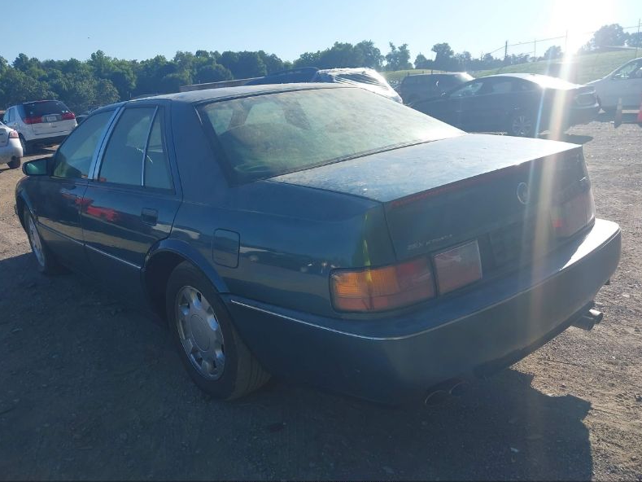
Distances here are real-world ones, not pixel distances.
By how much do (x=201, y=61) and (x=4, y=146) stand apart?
166 feet

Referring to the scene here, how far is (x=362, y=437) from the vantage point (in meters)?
2.79

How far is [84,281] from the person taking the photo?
461cm

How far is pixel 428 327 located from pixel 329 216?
0.58 meters

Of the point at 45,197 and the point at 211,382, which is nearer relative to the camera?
the point at 211,382

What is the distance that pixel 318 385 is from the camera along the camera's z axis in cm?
254

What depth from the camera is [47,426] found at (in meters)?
3.08

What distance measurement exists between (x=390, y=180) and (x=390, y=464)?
1.24 m

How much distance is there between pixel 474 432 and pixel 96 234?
8.86ft

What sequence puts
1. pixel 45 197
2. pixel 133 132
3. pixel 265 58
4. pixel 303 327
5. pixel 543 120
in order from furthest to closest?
1. pixel 265 58
2. pixel 543 120
3. pixel 45 197
4. pixel 133 132
5. pixel 303 327

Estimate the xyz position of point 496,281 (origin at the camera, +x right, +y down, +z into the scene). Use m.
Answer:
(0.76, 0.17, 2.54)

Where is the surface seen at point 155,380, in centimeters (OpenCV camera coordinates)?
(-98, 83, 347)

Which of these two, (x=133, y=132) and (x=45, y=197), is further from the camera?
(x=45, y=197)

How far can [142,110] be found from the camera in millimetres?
3691

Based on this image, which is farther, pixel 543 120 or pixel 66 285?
pixel 543 120

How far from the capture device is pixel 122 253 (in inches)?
143

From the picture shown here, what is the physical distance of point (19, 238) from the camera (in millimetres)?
7123

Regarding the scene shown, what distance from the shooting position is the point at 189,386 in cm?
338

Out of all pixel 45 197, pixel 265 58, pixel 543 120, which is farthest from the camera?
pixel 265 58

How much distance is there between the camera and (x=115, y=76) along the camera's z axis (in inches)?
2530

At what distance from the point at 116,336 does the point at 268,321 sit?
1.96 metres

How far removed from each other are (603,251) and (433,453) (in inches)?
52.7

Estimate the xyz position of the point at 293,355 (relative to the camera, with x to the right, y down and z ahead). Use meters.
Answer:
(-0.12, 0.50, 2.55)
